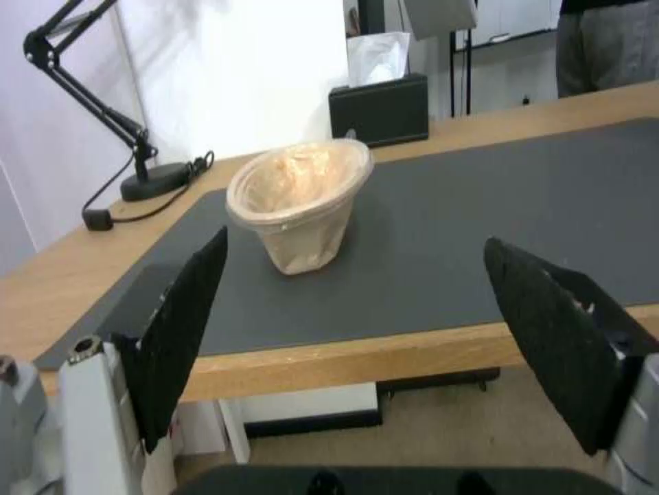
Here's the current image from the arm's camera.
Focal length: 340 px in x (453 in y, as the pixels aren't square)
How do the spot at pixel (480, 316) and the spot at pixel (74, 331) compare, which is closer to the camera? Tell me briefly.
The spot at pixel (480, 316).
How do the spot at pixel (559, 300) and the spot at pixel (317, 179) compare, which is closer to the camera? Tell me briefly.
The spot at pixel (559, 300).
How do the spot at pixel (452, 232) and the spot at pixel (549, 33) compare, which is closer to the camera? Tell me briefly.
The spot at pixel (452, 232).
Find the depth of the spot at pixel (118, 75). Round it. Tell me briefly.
Somewhere near 80 cm.
